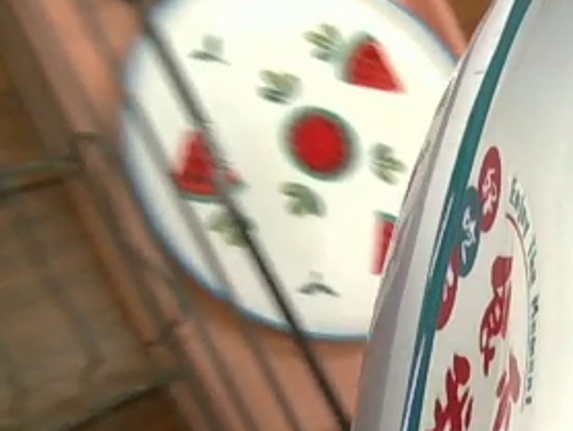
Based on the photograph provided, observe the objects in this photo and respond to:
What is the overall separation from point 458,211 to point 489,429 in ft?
0.309

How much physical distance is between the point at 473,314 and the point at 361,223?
0.253 meters

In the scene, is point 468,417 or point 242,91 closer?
point 468,417

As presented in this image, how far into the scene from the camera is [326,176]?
1.414ft

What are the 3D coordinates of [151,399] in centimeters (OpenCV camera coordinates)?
(-6.3, 8.7, 38.6)

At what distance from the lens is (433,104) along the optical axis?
46.8 cm

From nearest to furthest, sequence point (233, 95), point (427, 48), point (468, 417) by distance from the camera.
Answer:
point (468, 417) → point (233, 95) → point (427, 48)

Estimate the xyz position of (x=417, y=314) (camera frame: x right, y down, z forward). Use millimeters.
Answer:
(18, 13, 108)

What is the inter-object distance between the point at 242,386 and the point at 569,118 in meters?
0.227

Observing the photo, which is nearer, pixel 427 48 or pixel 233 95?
pixel 233 95

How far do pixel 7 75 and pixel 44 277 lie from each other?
3.86 inches

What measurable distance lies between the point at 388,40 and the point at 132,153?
0.168m

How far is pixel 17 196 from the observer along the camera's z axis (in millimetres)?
396

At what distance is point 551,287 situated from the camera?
22.9 centimetres

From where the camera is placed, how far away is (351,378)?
1.339ft

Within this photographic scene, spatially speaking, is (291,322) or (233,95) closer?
(291,322)

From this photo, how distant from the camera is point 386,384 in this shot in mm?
104

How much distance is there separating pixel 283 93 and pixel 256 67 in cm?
1.9

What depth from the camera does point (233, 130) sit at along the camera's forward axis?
419 mm

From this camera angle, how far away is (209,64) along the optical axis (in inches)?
16.69

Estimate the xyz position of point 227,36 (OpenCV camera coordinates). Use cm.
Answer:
(-2.8, -8.9, 43.2)

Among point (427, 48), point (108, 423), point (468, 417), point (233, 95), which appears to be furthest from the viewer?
point (427, 48)

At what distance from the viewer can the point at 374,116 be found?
453 millimetres
